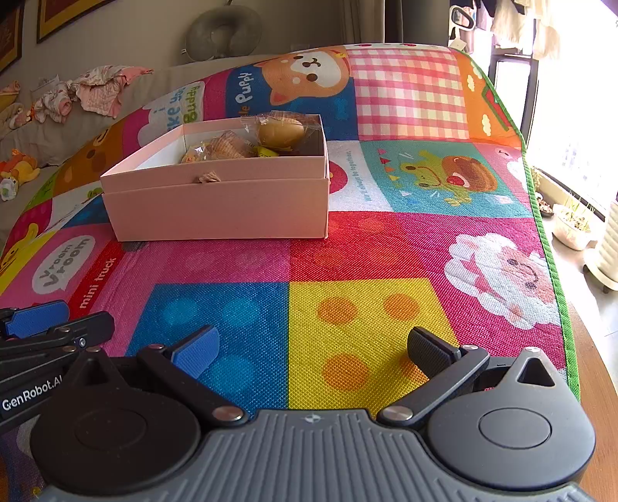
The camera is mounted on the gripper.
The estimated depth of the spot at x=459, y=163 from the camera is 36.0 cm.
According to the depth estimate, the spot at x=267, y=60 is 41.5 cm from the camera.
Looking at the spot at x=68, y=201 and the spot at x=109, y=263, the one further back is the spot at x=68, y=201.
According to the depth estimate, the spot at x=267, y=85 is 38.6 cm from the camera.
